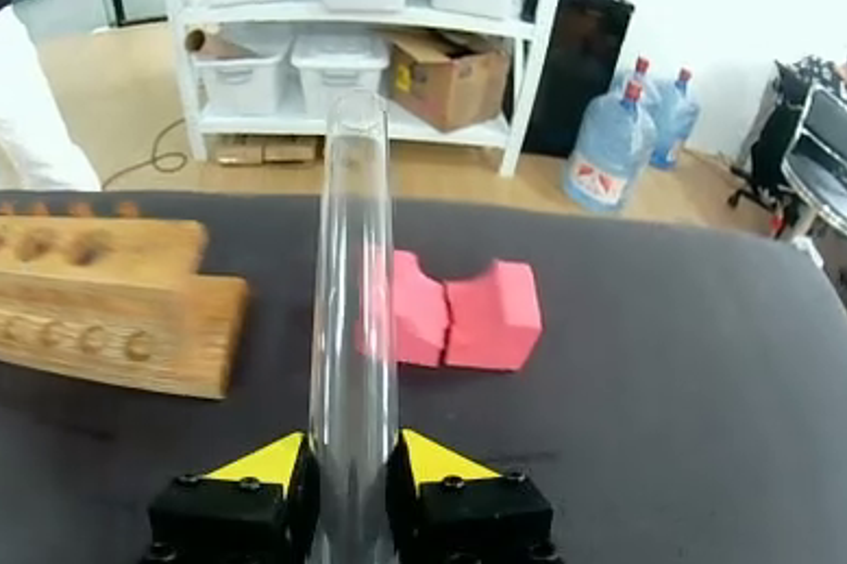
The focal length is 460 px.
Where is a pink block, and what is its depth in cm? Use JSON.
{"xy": [497, 323], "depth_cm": 21.1}
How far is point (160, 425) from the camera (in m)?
0.198
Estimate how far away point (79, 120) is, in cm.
185.8
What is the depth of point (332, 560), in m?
0.092
